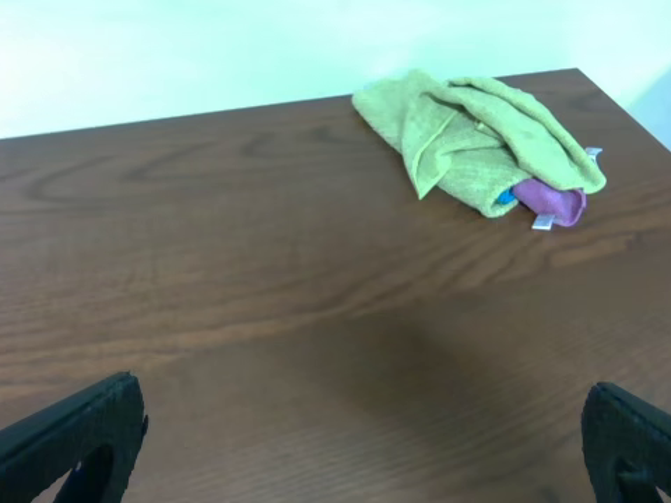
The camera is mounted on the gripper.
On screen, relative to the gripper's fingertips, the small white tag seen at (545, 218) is higher.
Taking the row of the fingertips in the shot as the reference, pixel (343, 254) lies above it.
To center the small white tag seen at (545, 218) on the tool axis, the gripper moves 19.9 cm right and 10.2 cm down.
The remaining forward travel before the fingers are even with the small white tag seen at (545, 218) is 38.9 cm.
